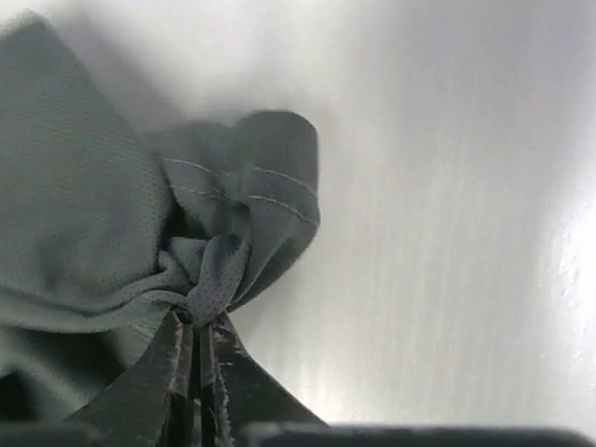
nearest pick (the point at 511,136, the shirt @ 212,287): The shirt @ 212,287
the point at 251,146 z-depth: 17 cm
Euclidean the point at 270,153–the shirt @ 212,287: 4 cm
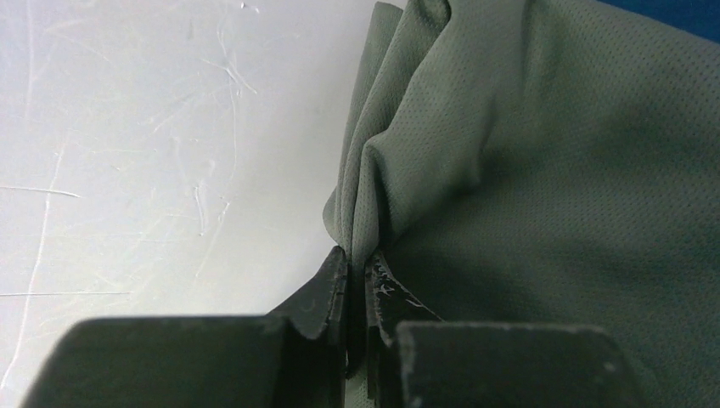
the point at 121,114 z-depth: 21 cm
Euclidean the point at 14,147–the grey-green shirt @ 543,170: 27 cm
